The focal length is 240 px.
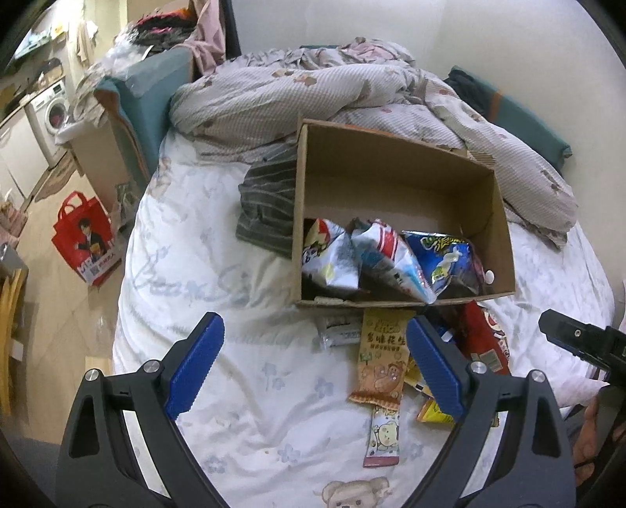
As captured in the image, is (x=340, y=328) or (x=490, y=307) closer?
(x=340, y=328)

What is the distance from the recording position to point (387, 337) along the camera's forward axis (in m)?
0.236

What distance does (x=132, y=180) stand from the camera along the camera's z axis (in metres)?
0.415

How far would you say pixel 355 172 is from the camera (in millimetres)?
319

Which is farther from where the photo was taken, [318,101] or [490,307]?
[318,101]

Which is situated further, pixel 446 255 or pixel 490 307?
pixel 490 307

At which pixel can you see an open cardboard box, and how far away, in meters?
[395, 156], 0.276 meters

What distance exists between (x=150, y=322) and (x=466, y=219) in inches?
18.81

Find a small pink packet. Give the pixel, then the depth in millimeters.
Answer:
(384, 438), 187 millimeters

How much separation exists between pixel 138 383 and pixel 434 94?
87.5 cm

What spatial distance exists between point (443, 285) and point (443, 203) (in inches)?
6.54

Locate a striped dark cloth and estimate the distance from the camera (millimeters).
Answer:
[266,203], 311 millimeters

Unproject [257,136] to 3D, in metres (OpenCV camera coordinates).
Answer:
(-0.112, -0.225, 0.426)

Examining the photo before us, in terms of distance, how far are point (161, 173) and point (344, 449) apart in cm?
54.4

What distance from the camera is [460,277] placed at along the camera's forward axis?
0.259 metres

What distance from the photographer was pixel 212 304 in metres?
0.263

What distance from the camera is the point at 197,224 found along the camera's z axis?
33.2 cm

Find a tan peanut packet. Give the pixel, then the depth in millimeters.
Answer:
[382,356], 233 millimeters

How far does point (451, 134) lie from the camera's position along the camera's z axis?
481mm

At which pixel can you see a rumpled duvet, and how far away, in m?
(352,94), 0.421 m

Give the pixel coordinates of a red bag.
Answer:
[84, 238]

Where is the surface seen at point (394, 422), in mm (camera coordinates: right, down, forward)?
(84, 181, 197)

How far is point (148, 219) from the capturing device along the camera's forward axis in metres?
0.334
